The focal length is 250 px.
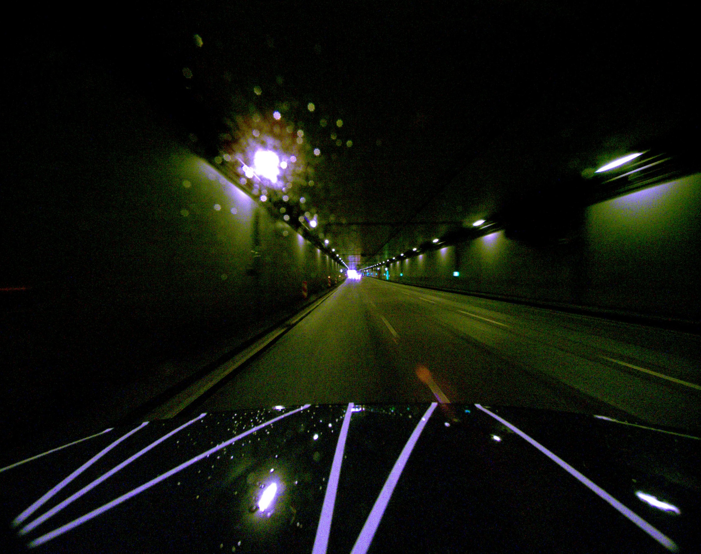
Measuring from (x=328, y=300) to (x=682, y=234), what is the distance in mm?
15414

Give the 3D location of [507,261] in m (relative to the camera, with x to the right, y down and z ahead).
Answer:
(9.19, -1.06, 14.55)

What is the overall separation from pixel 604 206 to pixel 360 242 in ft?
62.8

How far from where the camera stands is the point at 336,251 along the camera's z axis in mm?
36846

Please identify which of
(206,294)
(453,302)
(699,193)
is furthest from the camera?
(453,302)

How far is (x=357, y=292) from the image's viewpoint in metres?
24.0

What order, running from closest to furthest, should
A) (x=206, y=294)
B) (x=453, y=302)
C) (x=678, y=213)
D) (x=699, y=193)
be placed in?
(x=206, y=294), (x=699, y=193), (x=678, y=213), (x=453, y=302)

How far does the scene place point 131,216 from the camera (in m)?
3.84

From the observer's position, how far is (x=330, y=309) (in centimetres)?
1277

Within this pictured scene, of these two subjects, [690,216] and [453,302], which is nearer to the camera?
[690,216]

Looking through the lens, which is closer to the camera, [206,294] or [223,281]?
[206,294]

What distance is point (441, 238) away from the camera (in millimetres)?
23387

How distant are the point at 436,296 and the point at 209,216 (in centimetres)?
1545

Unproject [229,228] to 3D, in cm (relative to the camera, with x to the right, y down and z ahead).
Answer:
(-339, -142, 682)

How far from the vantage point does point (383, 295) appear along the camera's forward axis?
19651mm

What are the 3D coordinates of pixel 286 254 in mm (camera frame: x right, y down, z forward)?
(-3336, -1274, 12546)

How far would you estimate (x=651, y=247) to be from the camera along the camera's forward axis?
24.6 feet

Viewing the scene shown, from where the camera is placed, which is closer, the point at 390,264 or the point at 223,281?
the point at 223,281

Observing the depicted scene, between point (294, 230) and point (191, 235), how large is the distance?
30.1 ft

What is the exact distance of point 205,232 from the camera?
567cm

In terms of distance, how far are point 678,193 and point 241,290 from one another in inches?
503

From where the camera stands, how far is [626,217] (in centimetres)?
817

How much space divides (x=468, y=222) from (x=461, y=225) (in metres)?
1.00
